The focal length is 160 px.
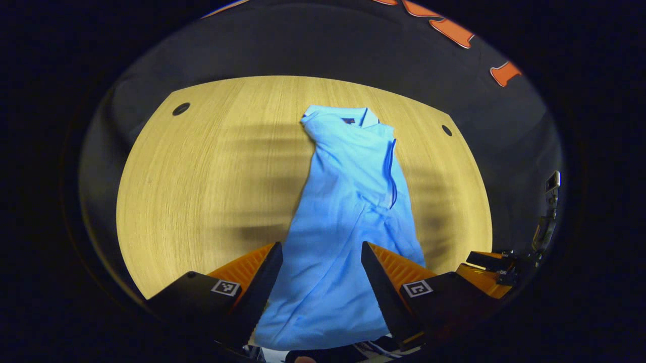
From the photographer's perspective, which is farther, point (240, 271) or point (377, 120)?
point (377, 120)

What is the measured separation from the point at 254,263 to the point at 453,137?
2.287 ft

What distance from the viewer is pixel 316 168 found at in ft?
0.890

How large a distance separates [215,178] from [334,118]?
25.8 cm

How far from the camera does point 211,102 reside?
301mm

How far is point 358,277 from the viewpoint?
0.216 m

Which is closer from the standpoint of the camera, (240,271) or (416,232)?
(240,271)

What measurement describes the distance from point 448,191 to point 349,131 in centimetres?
31.1

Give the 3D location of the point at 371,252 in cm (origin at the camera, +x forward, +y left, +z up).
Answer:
(12.8, -4.2, -6.8)

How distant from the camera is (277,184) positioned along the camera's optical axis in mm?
252

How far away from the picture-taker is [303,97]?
0.348 m

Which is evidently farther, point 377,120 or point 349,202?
point 377,120

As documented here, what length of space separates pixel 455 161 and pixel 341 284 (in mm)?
509

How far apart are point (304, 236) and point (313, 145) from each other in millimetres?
182

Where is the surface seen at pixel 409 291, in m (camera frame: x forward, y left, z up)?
(0.061, -0.047, -0.067)

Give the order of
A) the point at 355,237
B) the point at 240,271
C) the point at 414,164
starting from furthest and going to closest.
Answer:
1. the point at 414,164
2. the point at 355,237
3. the point at 240,271

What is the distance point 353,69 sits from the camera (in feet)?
1.088

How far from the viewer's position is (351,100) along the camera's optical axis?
37.5cm

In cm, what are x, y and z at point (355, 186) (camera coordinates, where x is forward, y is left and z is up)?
(26.5, -5.2, -0.2)

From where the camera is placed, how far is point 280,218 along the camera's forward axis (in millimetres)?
235

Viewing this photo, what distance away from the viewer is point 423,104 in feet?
1.532

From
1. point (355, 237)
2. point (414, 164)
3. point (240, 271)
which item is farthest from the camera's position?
point (414, 164)

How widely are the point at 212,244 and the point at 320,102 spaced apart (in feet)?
1.345
